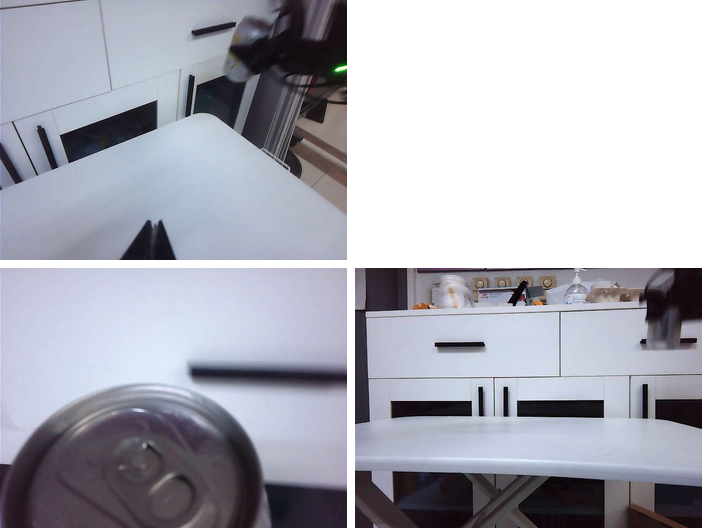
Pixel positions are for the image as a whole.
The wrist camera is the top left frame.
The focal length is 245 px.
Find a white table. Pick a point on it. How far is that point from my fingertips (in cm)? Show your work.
Where the fingertips would meet: pixel (154, 229), depth ~ 9.5 cm
White table: pixel (190, 179), depth ~ 52.5 cm
Forward = object depth - fingertip depth = 52.5 - 9.5 = 43.0 cm
Right of the fingertips ~ 3.5 cm
Down from the fingertips ~ 6.7 cm
Distance = sqrt(forward**2 + right**2 + down**2) = sqrt(43.0**2 + 3.5**2 + 6.7**2) = 43.7 cm
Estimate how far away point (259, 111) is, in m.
1.03
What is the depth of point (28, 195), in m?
0.47
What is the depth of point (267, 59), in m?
0.41
